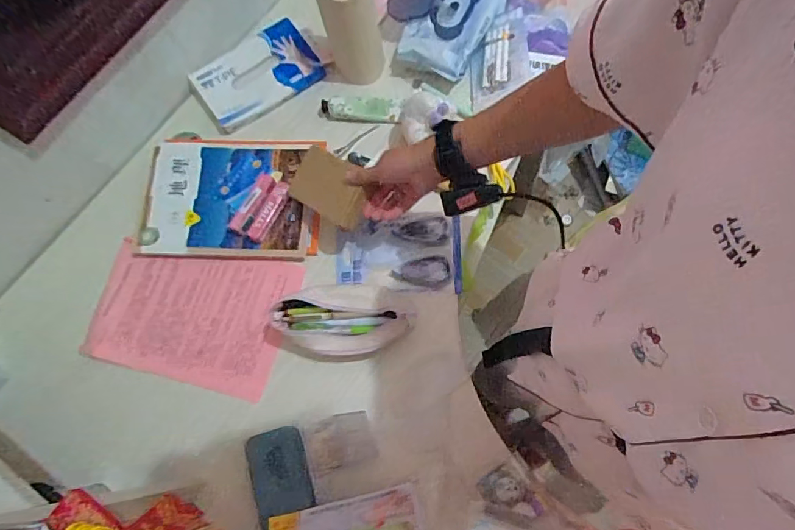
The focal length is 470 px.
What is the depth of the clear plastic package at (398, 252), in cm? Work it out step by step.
Edge pixels: (337, 246), (460, 253)
Actual size ≈ 18.8 cm
Size in the image = √((460 - 337)² + (253 - 246)²) = 123 px
Distance = focal length × actual size / size in the image = 470 × 18.8 / 123 = 71.8 cm
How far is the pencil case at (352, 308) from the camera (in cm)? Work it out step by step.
Edge pixels: (270, 320), (409, 319)
Actual size ≈ 19.6 cm
Size in the image = √((409 - 270)² + (320 - 319)²) = 139 px
Distance = focal length × actual size / size in the image = 470 × 19.6 / 139 = 66.3 cm
